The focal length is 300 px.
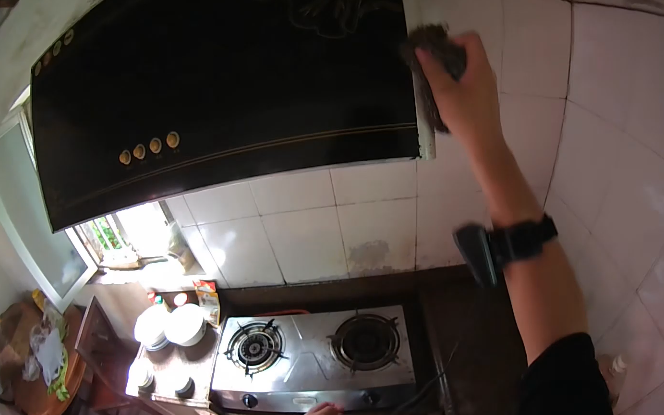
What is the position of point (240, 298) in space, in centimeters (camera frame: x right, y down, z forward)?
(-40.1, 37.8, 117.9)

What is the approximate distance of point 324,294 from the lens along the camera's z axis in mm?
1158

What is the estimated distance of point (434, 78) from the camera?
0.871ft

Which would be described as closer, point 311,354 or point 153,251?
point 311,354

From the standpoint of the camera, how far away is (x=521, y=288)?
0.811 feet

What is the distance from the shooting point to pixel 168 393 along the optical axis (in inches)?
32.90

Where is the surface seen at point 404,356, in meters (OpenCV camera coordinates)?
(0.232, 0.485, 0.857)

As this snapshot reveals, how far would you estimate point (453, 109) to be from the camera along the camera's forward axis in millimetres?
262

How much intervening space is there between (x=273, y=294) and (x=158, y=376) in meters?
0.63

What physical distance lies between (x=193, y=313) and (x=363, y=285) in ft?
2.37

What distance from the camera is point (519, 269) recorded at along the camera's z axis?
0.25 meters

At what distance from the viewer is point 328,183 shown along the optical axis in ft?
2.91

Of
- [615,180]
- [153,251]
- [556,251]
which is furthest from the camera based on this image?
[153,251]

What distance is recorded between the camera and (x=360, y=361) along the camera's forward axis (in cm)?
86.2

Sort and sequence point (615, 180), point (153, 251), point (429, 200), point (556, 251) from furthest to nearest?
1. point (153, 251)
2. point (429, 200)
3. point (615, 180)
4. point (556, 251)

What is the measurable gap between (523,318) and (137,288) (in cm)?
161.9

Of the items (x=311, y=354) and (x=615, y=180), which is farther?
(x=311, y=354)

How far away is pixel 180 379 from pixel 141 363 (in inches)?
11.52

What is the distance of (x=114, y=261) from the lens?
4.324ft

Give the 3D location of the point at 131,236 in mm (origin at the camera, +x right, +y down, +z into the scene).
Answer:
(-995, 106, 1205)

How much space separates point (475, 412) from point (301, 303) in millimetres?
819

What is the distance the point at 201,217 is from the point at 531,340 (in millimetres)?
1001
